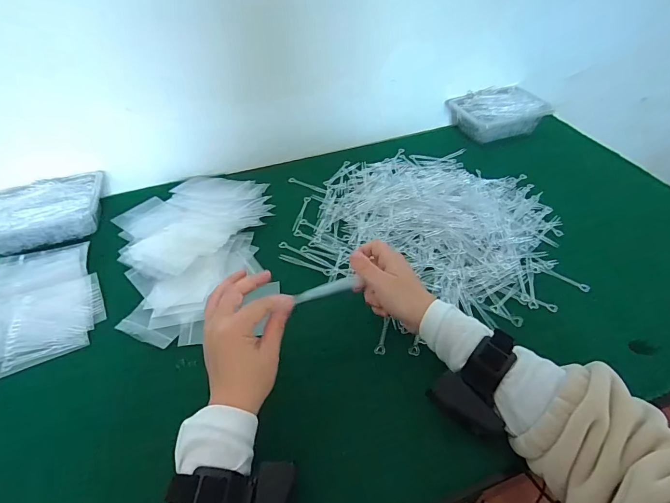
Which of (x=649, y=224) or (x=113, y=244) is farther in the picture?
(x=649, y=224)

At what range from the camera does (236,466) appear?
321mm

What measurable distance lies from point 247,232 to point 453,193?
0.329 metres

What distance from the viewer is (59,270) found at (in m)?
0.562

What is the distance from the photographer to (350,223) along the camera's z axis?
600mm

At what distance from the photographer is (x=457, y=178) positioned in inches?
25.03

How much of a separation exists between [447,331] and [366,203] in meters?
0.294

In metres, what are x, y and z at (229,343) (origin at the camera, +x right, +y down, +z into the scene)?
(-0.094, 0.083, 0.354)

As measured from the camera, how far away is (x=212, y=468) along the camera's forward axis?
318mm

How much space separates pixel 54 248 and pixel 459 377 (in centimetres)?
60.9

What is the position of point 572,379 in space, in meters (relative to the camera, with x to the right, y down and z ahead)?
(0.211, 0.113, 0.326)

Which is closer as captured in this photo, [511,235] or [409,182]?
[511,235]

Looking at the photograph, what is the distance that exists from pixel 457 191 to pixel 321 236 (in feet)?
0.759

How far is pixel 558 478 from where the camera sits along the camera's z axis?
0.306 meters

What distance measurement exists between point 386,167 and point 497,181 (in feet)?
0.637

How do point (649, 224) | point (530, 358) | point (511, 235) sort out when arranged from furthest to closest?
point (649, 224) > point (511, 235) > point (530, 358)

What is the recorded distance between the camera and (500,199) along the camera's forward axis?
0.596m

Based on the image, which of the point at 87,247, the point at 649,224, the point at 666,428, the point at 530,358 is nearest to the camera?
the point at 666,428

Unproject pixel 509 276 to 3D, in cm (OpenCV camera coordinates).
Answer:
(23.5, 3.4, 50.0)

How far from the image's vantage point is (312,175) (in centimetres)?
71.0

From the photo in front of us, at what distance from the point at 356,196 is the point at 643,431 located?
0.470 m

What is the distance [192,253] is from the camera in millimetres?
549

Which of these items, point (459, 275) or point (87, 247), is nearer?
point (459, 275)
